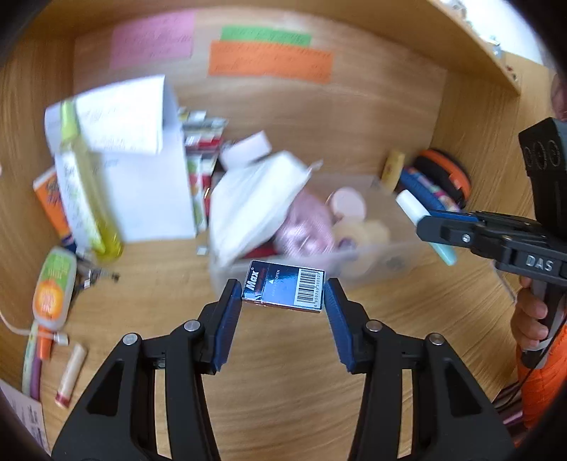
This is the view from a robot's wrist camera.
How far do you reckon the white box located at <142, 177> is from the surface at <162, 196>?
Options: 37 mm | 22 mm
=> 37 mm
Give the 3D distance separating the surface at <377, 115> and the surface at <231, 329>.
Options: 462 mm | 259 mm | 821 mm | 146 mm
=> 462 mm
At what distance from the camera does the white box located at <142, 177> appear?
Options: 786 mm | 418 mm | 222 mm
=> 222 mm
Estimate the distance from the camera to the surface at <226, 188>.
Options: 85 mm | 128 mm | 290 mm | 192 mm
=> 192 mm
Depth comparison between the surface at <186, 328> and the surface at <339, 163>: which is farther?
Options: the surface at <339, 163> | the surface at <186, 328>
=> the surface at <339, 163>
Is the surface at <162, 196> less than 200 mm from the camera?
Options: Yes | No
=> No
